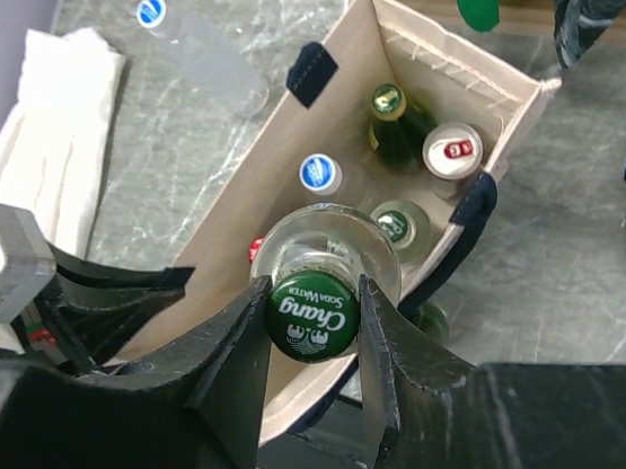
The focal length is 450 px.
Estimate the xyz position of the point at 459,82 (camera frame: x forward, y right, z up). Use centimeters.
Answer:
(32.5, 11.0, 11.3)

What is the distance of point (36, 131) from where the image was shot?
691 mm

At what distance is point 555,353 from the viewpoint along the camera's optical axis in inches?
18.71

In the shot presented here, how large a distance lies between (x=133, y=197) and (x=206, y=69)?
0.848ft

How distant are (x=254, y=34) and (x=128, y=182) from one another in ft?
0.913

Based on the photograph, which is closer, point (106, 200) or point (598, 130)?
point (598, 130)

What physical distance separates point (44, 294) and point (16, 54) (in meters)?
0.670

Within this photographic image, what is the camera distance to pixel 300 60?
12.22 inches

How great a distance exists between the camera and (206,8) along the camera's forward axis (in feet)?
2.089

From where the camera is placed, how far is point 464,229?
0.277m

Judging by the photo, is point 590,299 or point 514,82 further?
point 590,299

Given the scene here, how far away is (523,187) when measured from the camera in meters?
0.496

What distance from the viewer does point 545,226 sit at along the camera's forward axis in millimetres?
487

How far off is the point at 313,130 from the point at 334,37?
0.082 metres

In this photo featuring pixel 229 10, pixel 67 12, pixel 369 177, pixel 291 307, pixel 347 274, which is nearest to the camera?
pixel 291 307

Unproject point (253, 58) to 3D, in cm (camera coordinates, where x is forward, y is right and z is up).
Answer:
(60.9, -8.2, 24.2)

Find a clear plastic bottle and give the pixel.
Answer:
[203, 60]

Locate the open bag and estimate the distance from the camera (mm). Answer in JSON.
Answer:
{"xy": [429, 41], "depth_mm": 301}

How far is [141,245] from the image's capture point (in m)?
0.641
